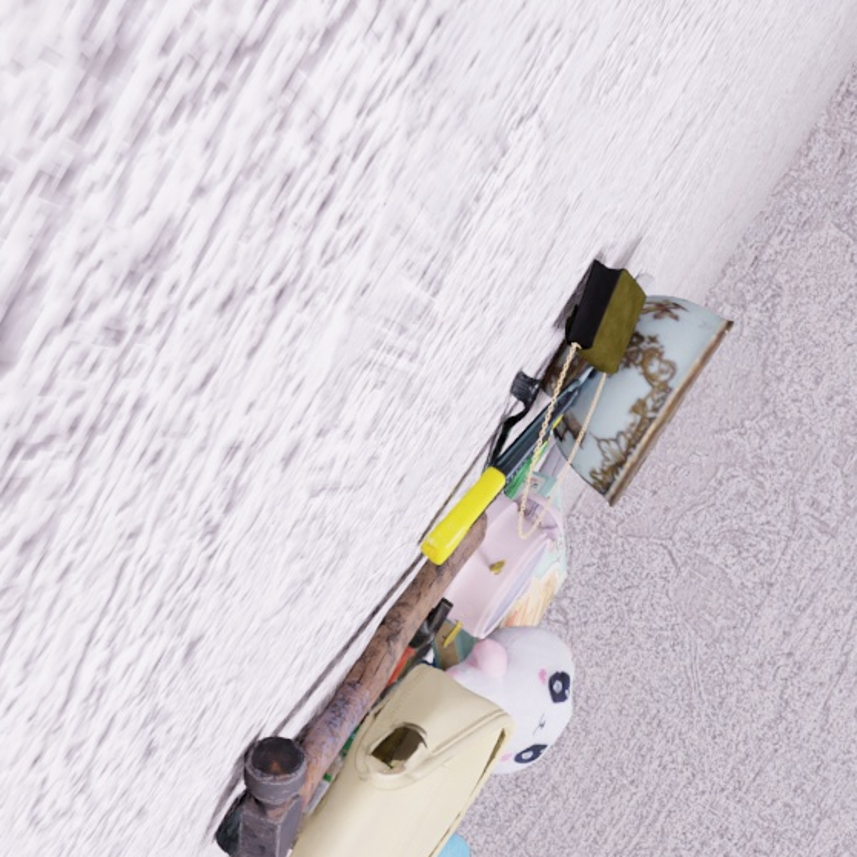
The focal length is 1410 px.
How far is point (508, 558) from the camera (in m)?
1.30
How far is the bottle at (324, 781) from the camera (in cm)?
112.1
